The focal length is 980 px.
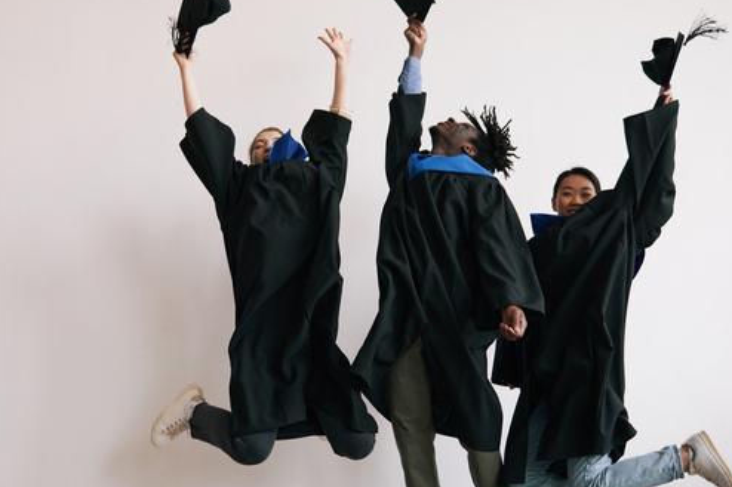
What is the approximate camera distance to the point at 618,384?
2710 mm

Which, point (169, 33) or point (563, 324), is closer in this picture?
point (563, 324)

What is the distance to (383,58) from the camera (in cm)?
361

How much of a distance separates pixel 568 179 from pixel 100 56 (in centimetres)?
174

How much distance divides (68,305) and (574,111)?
6.39ft

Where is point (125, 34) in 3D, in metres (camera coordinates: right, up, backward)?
(-0.88, 0.76, -3.59)

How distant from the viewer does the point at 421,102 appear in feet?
9.63

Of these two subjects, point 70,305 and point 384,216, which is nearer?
point 384,216

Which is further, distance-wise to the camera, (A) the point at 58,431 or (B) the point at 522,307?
(A) the point at 58,431

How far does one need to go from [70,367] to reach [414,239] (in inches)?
53.9

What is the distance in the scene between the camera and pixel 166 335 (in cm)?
338

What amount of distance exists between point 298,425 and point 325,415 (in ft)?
0.33

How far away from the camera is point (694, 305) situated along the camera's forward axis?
3.61 metres

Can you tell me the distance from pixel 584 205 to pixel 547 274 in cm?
24

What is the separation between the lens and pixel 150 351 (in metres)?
3.37

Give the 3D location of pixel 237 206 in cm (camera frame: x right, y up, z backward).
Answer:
(-38, 11, -290)

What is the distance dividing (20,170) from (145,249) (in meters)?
0.55

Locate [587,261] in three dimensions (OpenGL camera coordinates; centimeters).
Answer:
(60, -5, -273)

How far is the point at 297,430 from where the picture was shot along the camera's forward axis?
2815 mm

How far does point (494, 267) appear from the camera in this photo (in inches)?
104

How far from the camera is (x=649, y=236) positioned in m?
2.78
